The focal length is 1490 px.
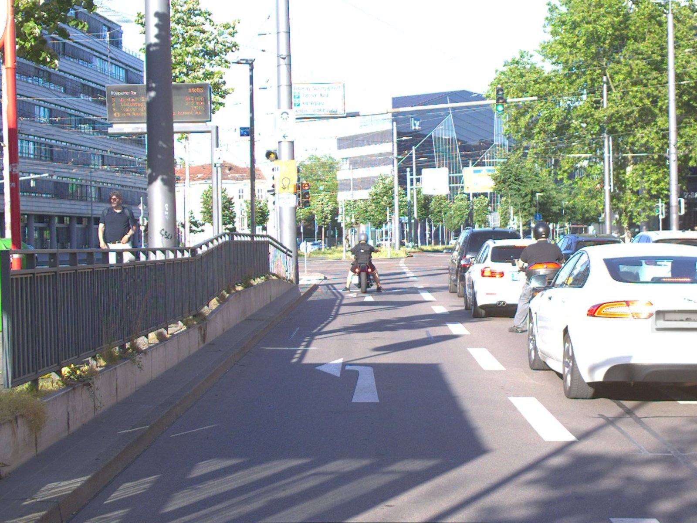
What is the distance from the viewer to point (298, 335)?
22930 millimetres

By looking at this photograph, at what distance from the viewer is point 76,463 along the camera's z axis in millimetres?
9218

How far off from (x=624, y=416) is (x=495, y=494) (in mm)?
4115

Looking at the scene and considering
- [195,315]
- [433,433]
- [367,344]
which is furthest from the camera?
[367,344]

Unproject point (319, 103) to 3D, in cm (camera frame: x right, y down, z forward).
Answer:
(-96, -510, 4867)

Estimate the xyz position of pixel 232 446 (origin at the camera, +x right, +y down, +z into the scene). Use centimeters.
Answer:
(-85, 135, 1093)

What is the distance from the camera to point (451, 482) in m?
9.42

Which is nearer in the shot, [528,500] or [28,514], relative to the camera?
[28,514]

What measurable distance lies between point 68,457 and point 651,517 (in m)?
3.69

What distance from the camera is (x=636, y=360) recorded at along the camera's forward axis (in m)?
12.9

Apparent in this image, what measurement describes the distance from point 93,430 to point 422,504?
324 cm

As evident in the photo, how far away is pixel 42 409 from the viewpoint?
361 inches

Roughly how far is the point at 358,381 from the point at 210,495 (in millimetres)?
7059

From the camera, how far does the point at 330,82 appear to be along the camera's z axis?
160 ft

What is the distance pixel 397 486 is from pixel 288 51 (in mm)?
40183

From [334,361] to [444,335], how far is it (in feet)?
15.9

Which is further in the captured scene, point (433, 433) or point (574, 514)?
point (433, 433)

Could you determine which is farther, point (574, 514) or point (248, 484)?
point (248, 484)

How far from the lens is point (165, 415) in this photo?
11.9m

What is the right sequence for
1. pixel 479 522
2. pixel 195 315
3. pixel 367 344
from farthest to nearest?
pixel 367 344 → pixel 195 315 → pixel 479 522

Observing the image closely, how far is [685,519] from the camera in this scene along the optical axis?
324 inches

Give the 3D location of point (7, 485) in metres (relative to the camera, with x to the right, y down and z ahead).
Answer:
(-1.91, 1.25, 8.41)

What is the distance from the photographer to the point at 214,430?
11.8 meters
